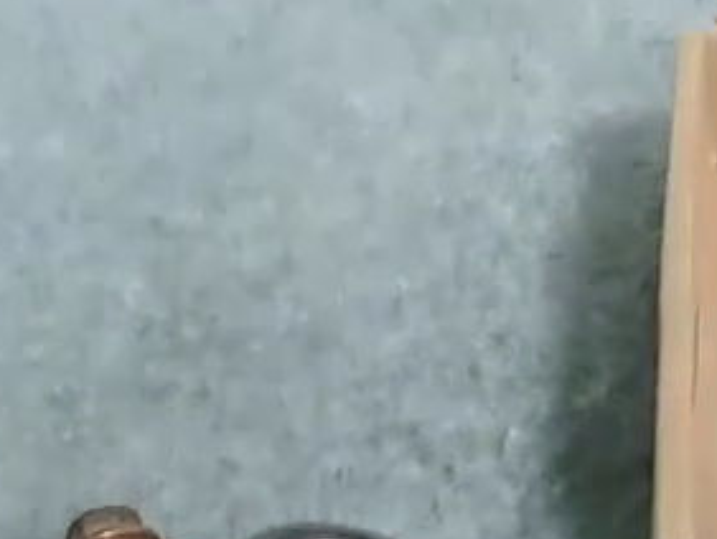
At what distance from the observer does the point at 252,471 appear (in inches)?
10.02

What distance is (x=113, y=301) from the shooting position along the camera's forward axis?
307 mm

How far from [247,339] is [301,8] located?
0.512 feet

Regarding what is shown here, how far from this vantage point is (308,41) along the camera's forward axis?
38.6 cm

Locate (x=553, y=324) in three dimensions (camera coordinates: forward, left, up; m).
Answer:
(0.272, -0.046, -0.013)

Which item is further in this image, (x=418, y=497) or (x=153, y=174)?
(x=153, y=174)

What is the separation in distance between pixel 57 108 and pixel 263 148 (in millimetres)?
81

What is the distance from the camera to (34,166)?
361mm

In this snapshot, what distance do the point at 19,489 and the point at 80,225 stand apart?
0.095 metres

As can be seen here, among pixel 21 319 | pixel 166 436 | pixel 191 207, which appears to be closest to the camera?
pixel 166 436

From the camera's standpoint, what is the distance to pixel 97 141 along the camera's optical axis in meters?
0.366

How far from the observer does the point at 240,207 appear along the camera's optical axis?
1.075 ft

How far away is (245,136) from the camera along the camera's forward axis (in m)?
0.352

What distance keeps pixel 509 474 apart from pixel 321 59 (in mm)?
180

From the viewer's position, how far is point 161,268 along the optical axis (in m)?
0.313

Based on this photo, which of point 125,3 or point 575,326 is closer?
point 575,326

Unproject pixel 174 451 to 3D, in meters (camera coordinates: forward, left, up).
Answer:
(0.264, 0.043, -0.042)

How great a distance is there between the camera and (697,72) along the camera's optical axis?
0.877ft

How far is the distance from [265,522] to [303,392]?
38 mm

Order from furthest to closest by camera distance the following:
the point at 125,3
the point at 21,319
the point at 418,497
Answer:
1. the point at 125,3
2. the point at 21,319
3. the point at 418,497

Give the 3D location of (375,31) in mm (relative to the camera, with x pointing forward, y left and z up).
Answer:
(382, -5, 77)

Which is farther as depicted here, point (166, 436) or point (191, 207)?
point (191, 207)

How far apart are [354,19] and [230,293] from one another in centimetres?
13.0
